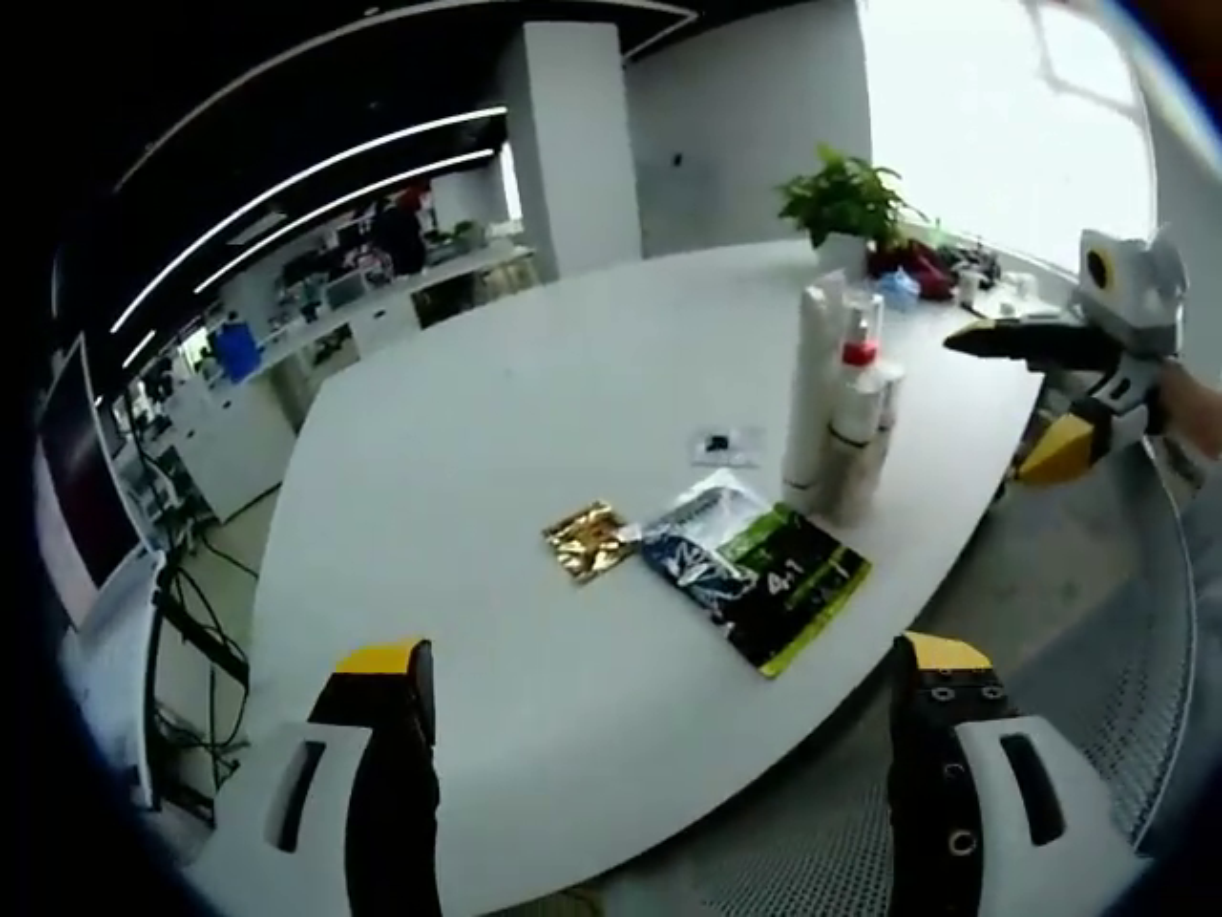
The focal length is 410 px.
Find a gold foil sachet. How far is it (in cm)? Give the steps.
Location: (587, 543)
Endpoints: (558, 560), (623, 521)
Span in pixels = √((623 - 558)² + (560 - 521)²) = 76 px
Physical span ≈ 6.2 cm
Depth = focal length · physical span / span in pixels = 410 · 6.2 / 76 = 33.4 cm
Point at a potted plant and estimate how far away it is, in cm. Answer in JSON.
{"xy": [846, 205], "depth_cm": 71.4}
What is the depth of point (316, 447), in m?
0.515
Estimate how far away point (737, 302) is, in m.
0.746
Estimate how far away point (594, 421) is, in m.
0.451
